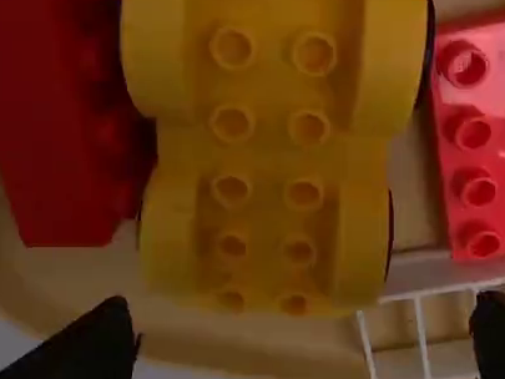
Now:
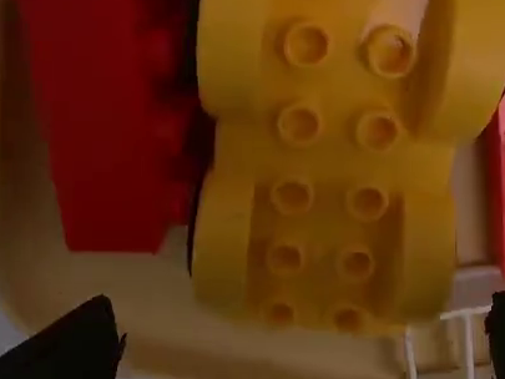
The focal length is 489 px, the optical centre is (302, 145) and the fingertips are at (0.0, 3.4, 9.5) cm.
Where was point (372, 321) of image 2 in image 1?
[319, 304]
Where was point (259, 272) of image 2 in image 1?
[207, 262]
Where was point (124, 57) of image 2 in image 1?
[55, 67]
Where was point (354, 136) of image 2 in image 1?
[286, 132]
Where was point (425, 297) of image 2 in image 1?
[362, 282]
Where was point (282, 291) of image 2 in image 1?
[230, 279]
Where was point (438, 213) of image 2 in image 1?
[370, 204]
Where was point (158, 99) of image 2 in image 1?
[94, 104]
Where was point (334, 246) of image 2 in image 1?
[276, 235]
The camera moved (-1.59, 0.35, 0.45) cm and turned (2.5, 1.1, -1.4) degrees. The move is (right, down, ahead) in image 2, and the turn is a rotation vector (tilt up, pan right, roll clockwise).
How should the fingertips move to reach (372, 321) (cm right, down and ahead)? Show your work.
Same point in image 1: (319, 304)
Lens distortion: small
Without the rotation = (319, 304) rotated by (-2.5, -1.1, 1.4) degrees = (306, 328)
Shift in x = 306 - 372 = -66 px
Pixels from centre = 306 - 302 = 4 px
Depth = (focal length × move right - pixels from centre × move ahead) / shift = (489 × (-1.59) - 4 × 0.45) / (-66) = (-777.51 - 1.8) / (-66) = -779.31 / (-66) = 11.8 cm
Right of the camera = (x - centre x) × depth / focal length = (372 - 302) × 11.8 / 489 = 1.7 cm
Down from the camera = (y - centre y) × depth / focal length = (321 - 145) × 11.8 / 489 = 4.2 cm
From the fingertips = (right, down, depth) - fingertips = (1.7, 4.2, 11.8) - (0.0, 3.4, 9.5) = (1.7, 0.8, 2.3) cm
Would the fingertips close on that exact spot? no
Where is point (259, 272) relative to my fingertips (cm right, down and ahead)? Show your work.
Same point in image 1: (207, 262)
Lens distortion: small
Without the rotation = (207, 262) rotated by (-2.5, -1.1, 1.4) degrees = (193, 283)
Shift in x = 193 - 259 = -66 px
Pixels from centre = 193 - 302 = -109 px
Depth = (focal length × move right - pixels from centre × move ahead) / shift = (489 × (-1.59) - (-109) × 0.45) / (-66) = (-777.51 - (-49.05)) / (-66) = -728.46 / (-66) = 11.0 cm
Right of the camera = (x - centre x) × depth / focal length = (259 - 302) × 11.0 / 489 = -1.0 cm
Down from the camera = (y - centre y) × depth / focal length = (272 - 145) × 11.0 / 489 = 2.9 cm
From the fingertips = (right, down, depth) - fingertips = (-1.0, 2.9, 11.0) - (0.0, 3.4, 9.5) = (-1.0, -0.5, 1.5) cm
Would the fingertips close on that exact spot? no
